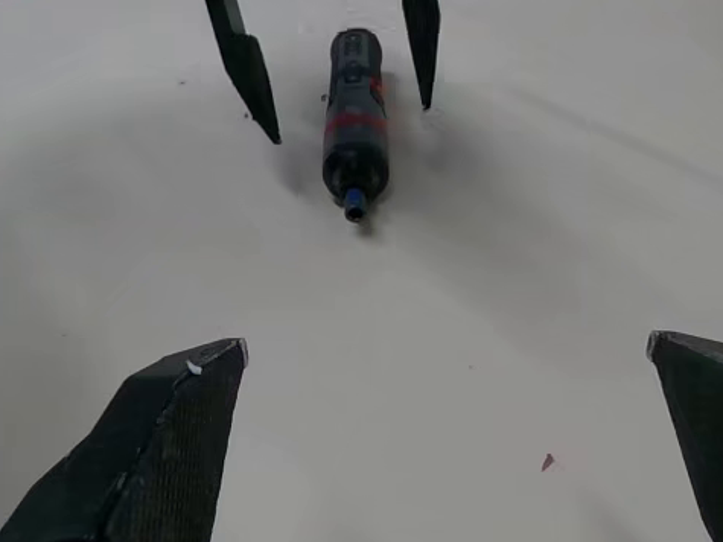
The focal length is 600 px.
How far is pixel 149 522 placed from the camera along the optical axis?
0.211 ft

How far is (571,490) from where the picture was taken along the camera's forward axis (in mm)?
174

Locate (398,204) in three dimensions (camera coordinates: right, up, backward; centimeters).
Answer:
(1.9, 3.4, -31.4)

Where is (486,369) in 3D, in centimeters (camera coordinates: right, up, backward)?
(4.8, -3.8, -22.7)

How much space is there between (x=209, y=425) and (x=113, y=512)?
26 mm

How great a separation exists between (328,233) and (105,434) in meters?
0.240

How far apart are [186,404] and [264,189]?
0.885 ft

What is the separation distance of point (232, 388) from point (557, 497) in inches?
4.75

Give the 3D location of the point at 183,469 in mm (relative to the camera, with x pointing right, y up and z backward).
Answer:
(-22, -24, -73)

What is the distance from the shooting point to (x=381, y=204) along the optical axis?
31.6cm

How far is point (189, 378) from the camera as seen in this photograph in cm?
7.9

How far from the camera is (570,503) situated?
170mm

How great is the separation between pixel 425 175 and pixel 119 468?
285mm

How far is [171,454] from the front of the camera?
7.0 cm

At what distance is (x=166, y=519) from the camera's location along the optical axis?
0.068 meters

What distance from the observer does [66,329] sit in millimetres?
279

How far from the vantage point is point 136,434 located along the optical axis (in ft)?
0.217
